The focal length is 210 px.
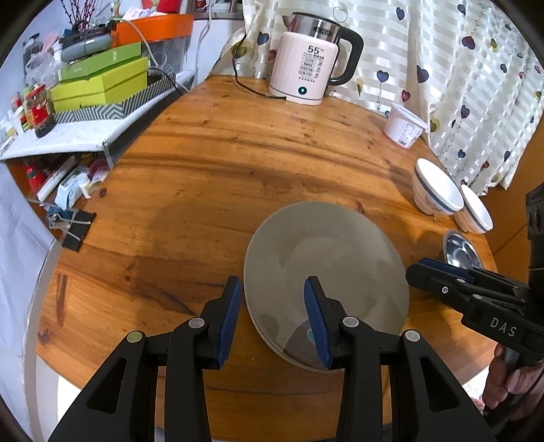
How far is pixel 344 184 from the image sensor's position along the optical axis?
0.285 metres

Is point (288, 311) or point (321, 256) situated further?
point (321, 256)

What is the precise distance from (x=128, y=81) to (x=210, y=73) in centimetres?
25.3

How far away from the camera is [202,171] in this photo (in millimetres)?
244

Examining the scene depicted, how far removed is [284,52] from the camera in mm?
377

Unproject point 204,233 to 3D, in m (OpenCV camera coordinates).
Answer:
(-0.064, 0.011, 0.194)

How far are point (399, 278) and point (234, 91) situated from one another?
50.3cm

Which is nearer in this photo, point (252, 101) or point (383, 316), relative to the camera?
point (383, 316)

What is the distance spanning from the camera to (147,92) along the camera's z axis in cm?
34.2

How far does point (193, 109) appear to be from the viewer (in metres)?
0.346

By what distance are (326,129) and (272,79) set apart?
21.7cm

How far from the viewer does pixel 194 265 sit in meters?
0.173

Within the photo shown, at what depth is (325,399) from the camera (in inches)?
4.74

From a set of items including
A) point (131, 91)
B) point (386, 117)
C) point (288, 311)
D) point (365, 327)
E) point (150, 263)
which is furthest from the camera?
point (386, 117)

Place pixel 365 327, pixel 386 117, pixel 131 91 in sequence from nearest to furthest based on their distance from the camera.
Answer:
pixel 365 327 → pixel 131 91 → pixel 386 117

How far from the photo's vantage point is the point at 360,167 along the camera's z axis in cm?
32.4

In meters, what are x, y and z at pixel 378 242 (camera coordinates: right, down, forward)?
(0.101, 0.020, 0.182)

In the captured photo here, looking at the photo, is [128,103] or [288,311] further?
[128,103]

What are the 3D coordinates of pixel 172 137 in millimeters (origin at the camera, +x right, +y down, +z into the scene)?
(-151, -128, 279)

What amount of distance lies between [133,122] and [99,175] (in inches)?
11.36

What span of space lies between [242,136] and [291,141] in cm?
7.9

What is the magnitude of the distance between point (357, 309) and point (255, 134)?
28.5 cm

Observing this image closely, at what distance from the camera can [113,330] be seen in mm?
119
